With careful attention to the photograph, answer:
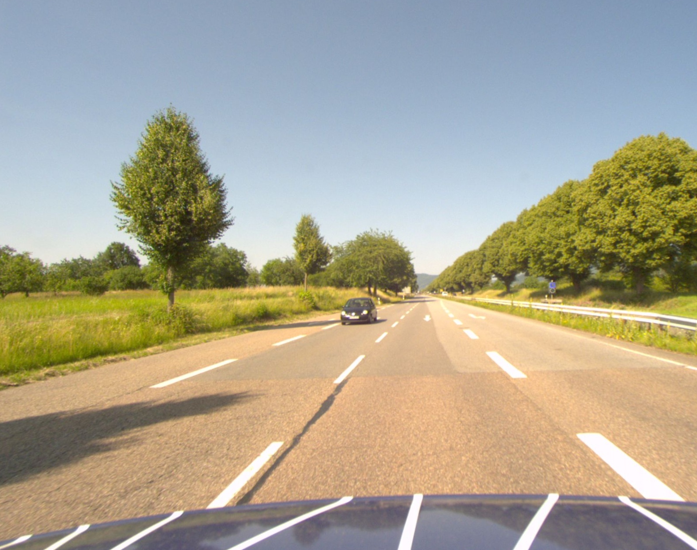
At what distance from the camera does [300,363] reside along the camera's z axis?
1051 cm

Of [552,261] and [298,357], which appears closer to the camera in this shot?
[298,357]

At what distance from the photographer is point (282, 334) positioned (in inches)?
733

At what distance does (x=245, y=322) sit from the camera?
81.9 ft

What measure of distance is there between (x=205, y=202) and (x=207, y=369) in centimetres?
962

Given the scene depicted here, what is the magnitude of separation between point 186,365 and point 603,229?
116 ft

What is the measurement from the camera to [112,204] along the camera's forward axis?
17.8m

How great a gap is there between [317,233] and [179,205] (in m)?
19.1

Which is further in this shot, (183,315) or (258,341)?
(183,315)

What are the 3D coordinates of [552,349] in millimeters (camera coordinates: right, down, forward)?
(5384, 1956, 9673)

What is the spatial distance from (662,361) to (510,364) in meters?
3.29

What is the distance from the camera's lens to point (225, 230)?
20012 mm

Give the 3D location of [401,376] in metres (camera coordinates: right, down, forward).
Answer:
(1.13, 2.09, 8.06)

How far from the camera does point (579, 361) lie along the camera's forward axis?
7938 millimetres

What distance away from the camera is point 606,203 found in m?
33.5

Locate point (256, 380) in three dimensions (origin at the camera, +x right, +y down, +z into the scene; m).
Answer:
(-1.79, 2.19, 8.57)

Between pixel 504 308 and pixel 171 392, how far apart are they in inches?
948

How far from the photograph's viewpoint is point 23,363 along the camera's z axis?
11755 millimetres

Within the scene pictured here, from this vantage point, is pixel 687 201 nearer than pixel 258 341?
No

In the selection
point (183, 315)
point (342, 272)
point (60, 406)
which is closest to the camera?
point (60, 406)

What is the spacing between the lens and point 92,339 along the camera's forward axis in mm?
14562

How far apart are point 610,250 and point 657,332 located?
2477 cm

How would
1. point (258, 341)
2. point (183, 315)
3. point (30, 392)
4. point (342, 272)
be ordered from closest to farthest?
point (30, 392) < point (258, 341) < point (183, 315) < point (342, 272)
